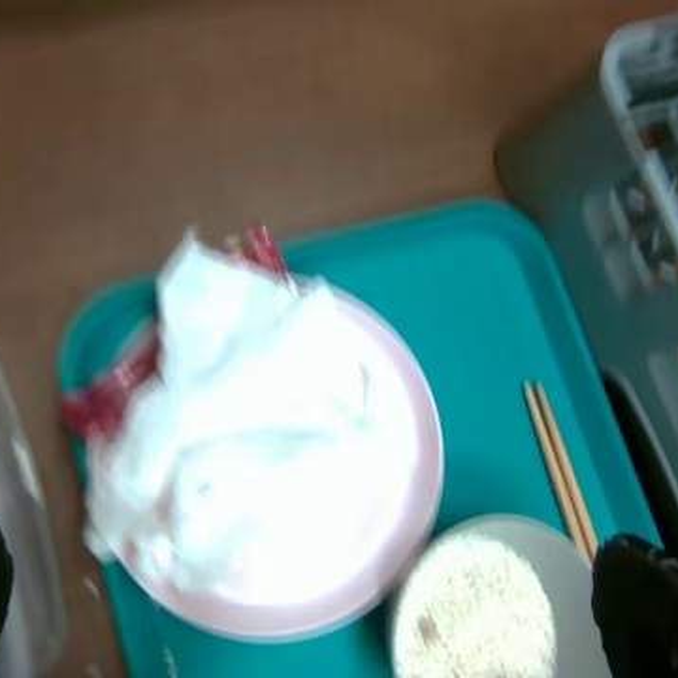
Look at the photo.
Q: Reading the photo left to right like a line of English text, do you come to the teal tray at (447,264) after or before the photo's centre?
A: After
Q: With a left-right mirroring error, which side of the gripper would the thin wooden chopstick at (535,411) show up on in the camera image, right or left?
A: Left
